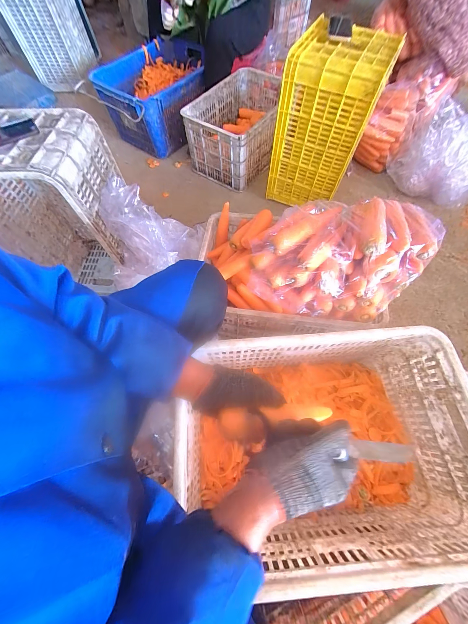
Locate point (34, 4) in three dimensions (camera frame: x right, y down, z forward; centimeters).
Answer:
(-112.2, -173.0, 131.6)

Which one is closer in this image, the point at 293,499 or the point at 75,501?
the point at 75,501

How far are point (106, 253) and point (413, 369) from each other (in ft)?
3.836

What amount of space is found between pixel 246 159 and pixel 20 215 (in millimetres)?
926

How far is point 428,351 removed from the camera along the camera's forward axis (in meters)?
0.570

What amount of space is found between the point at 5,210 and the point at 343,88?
44.31 inches

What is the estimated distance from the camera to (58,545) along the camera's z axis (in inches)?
6.23

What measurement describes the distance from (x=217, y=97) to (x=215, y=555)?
1551 mm

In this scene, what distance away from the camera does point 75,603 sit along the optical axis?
0.156m

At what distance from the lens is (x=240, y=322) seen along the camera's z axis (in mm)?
696

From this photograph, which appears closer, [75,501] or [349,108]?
[75,501]

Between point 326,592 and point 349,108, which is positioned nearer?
point 326,592

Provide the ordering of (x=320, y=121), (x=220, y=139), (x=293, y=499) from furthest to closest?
(x=220, y=139), (x=320, y=121), (x=293, y=499)

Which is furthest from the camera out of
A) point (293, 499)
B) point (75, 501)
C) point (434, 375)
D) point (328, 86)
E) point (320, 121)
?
point (320, 121)

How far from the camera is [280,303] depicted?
1.776 ft

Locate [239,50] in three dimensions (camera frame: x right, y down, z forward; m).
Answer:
(0.031, -1.370, 1.226)

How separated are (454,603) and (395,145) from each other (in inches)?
61.22

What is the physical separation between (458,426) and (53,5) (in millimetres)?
2608

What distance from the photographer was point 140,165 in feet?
4.278

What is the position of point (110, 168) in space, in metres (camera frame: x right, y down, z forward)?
(-0.381, -0.443, 0.724)

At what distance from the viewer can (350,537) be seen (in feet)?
1.581

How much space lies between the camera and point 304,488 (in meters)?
0.235

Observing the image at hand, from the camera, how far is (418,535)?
47.7 centimetres
